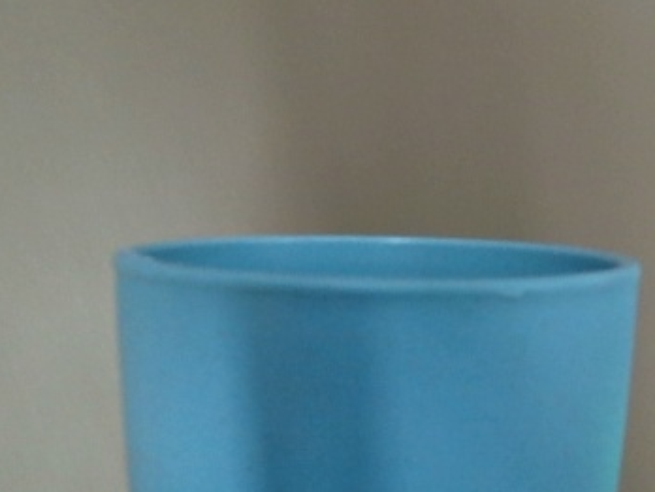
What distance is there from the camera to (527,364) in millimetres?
88

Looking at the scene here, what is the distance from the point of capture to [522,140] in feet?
1.335

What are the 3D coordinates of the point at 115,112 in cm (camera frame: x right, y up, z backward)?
(-10.3, 6.6, -38.3)

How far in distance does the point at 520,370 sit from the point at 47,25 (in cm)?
35.5

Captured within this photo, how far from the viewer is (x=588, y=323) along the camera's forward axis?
0.833 ft

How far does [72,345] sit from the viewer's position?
37.4 cm

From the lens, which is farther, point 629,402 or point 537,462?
point 629,402

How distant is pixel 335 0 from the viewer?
399 millimetres

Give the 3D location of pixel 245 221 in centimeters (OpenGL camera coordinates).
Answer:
(-4.1, 1.2, -38.7)

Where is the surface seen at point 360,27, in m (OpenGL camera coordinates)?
(0.019, 0.118, -0.400)

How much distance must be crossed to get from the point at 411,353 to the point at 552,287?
2.0cm

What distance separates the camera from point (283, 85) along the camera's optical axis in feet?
1.289

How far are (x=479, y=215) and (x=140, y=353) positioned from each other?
32.5cm

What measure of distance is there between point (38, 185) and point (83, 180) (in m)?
0.020

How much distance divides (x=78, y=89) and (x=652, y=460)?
14.71 inches

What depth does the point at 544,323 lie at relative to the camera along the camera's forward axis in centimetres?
8.8

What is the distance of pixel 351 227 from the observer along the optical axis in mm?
393

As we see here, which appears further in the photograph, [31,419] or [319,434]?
[31,419]

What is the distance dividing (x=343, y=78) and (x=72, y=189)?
0.147 meters

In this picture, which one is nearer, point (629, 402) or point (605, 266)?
point (605, 266)

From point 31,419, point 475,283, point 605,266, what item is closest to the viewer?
point 475,283

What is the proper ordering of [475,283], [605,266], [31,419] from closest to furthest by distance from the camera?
[475,283] → [605,266] → [31,419]

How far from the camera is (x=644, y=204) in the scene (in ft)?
1.357
